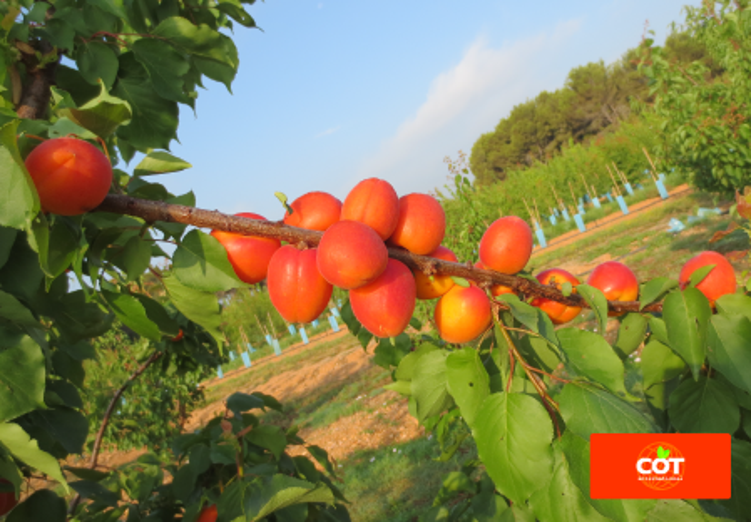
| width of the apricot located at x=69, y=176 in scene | 4.9cm. |
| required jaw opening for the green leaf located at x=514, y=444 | 4.9cm. |
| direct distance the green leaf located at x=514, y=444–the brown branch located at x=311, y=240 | 18.4cm. |
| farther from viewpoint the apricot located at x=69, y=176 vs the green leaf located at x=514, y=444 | The green leaf. |
